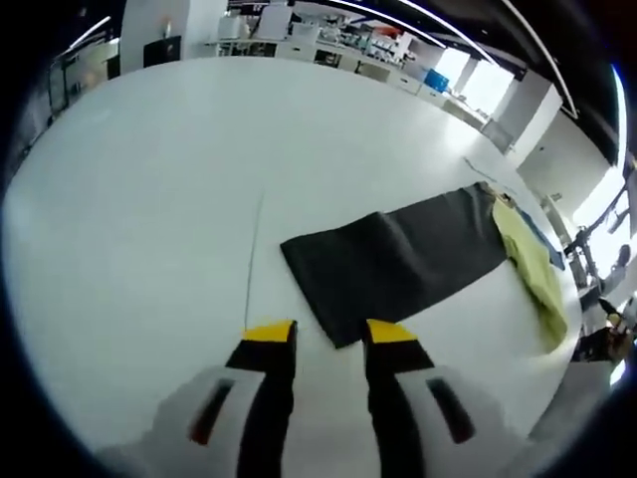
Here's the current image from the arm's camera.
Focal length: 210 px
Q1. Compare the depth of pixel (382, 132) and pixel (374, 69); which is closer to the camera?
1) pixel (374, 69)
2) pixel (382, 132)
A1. 2

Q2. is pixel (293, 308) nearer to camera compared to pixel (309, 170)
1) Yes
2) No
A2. 1

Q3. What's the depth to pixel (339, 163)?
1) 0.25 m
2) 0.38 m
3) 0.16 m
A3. 1

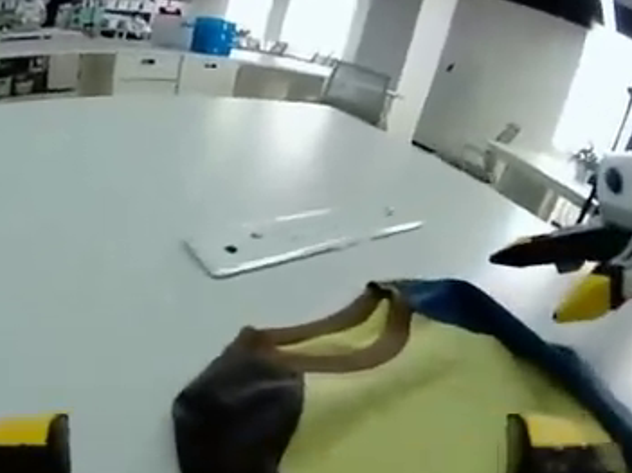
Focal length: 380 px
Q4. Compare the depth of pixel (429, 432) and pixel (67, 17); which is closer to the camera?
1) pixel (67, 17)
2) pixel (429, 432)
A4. 2

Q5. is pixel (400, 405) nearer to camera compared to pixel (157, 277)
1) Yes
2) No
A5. 1

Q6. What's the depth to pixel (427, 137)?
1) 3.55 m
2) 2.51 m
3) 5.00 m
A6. 3

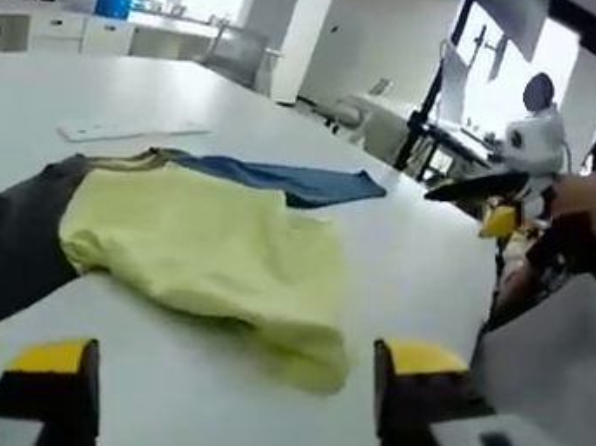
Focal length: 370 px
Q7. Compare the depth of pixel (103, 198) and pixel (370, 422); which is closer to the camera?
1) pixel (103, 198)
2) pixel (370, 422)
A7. 2

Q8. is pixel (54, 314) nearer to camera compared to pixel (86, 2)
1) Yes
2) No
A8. 1

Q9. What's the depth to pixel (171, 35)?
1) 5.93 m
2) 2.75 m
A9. 2

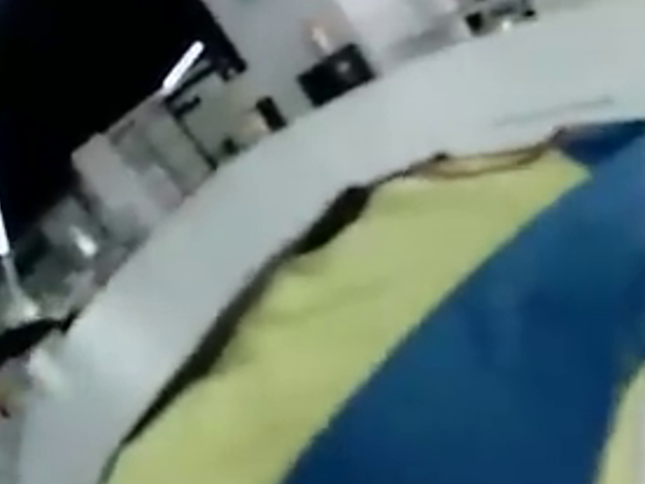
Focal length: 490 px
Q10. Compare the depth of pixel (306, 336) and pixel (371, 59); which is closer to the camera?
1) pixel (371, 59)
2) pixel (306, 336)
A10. 2

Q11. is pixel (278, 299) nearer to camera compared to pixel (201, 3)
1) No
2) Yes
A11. 2

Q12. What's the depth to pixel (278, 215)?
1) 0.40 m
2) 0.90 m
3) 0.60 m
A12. 3

